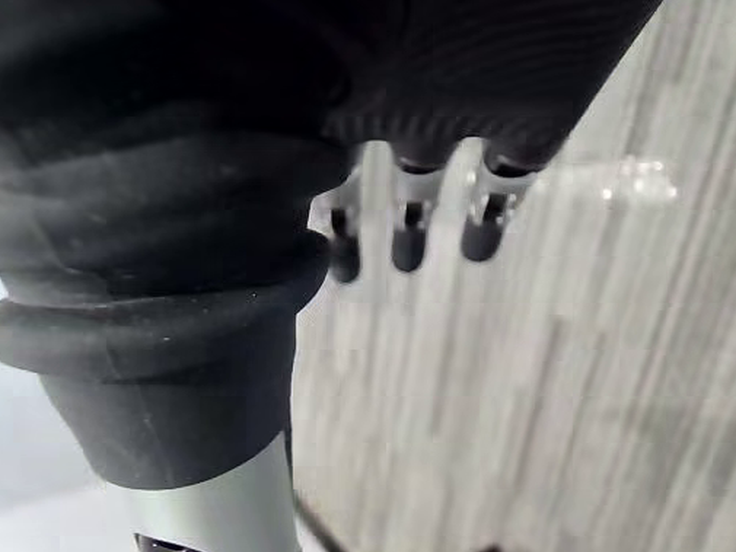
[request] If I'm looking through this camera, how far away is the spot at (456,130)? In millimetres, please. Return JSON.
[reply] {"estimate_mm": 91}
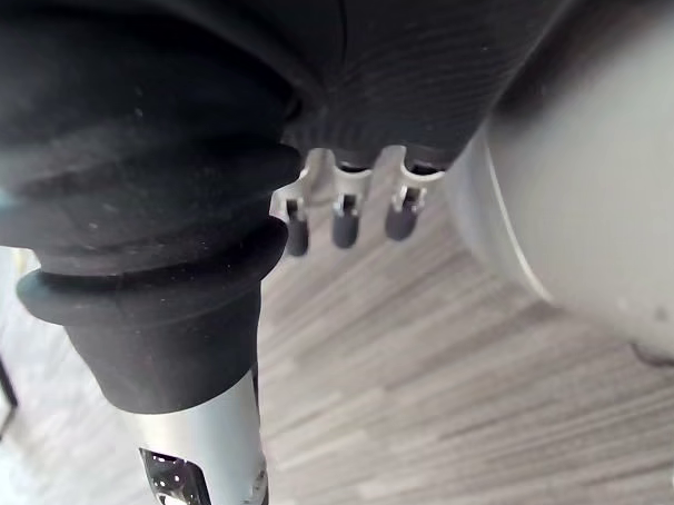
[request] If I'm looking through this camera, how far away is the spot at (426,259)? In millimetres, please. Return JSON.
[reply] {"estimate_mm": 580}
